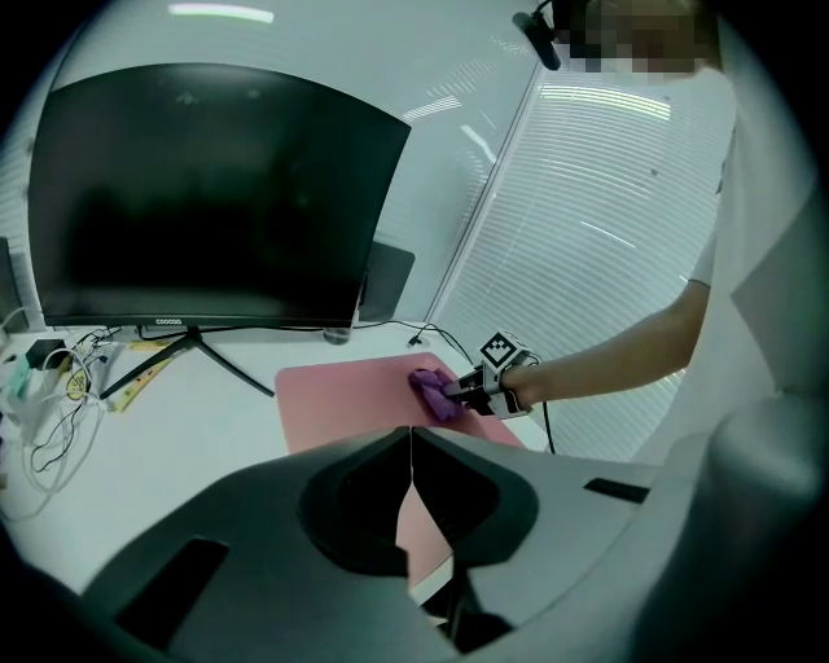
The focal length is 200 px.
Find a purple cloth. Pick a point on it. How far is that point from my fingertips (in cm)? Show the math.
Where the fingertips would meet: pixel (425, 421), depth ≈ 11.0 cm
Purple cloth: pixel (430, 383), depth ≈ 43.5 cm
Forward = object depth - fingertip depth = 43.5 - 11.0 = 32.5 cm
Right of the fingertips ≈ 3.5 cm
Down from the fingertips ≈ 6.6 cm
Straight-line distance = √(forward² + right² + down²) = √(32.5² + 3.5² + 6.6²) = 33.3 cm
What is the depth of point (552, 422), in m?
0.488
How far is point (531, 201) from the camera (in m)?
0.513
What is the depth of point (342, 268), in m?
0.302
